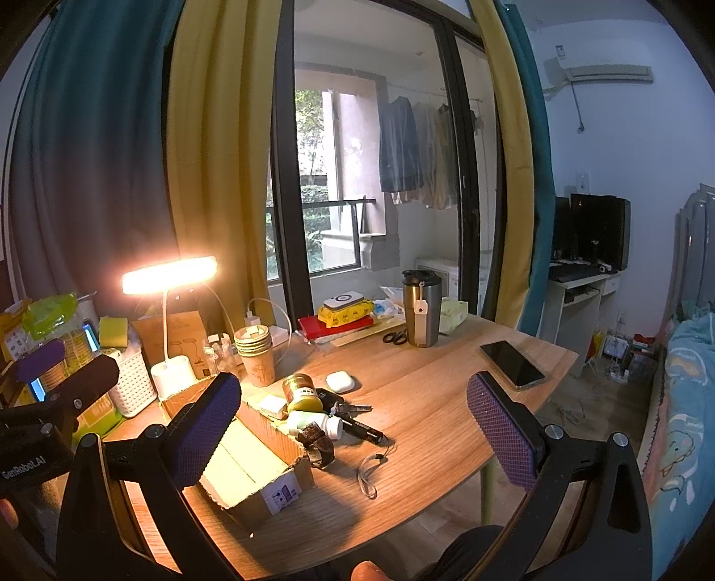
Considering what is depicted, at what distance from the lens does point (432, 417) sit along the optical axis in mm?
396

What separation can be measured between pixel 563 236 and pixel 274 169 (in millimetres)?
1572

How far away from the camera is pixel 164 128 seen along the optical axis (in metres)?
0.41

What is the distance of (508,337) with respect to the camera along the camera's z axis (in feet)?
1.94

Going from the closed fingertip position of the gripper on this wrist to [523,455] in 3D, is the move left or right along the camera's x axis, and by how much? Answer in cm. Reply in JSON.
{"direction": "right", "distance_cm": 5.0}

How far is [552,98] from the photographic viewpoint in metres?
1.22

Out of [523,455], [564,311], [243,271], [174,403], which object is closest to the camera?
[523,455]

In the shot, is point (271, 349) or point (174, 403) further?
point (271, 349)

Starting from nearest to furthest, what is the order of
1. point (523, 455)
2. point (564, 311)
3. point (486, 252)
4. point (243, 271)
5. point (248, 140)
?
point (523, 455)
point (248, 140)
point (243, 271)
point (564, 311)
point (486, 252)

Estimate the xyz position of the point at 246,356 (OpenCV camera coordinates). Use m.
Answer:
(-0.204, 0.122, 0.487)

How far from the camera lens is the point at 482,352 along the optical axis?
551 mm

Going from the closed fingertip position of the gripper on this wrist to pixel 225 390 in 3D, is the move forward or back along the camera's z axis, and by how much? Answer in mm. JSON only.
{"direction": "back", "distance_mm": 38}

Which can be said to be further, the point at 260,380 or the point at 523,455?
the point at 260,380

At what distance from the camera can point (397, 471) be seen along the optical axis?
11.97 inches

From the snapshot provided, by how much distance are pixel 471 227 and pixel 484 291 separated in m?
0.36

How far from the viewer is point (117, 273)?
0.48 metres

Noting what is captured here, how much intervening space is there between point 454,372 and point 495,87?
126.4cm

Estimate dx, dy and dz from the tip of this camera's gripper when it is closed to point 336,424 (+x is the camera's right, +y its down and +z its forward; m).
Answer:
(-0.025, 0.152, 0.233)

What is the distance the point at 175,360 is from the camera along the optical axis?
47.7cm

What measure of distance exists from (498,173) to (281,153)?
3.127ft

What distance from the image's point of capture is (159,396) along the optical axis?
0.44 metres

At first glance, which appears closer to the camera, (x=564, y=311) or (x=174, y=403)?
(x=174, y=403)

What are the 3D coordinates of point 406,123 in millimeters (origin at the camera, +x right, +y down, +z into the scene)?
(297, -940, 1304)

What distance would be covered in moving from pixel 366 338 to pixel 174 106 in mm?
734

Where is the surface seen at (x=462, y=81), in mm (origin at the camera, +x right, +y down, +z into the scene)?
(528, -1019, 960)

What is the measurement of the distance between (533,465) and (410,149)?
1.59 m

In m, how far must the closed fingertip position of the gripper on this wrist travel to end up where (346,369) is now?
0.45
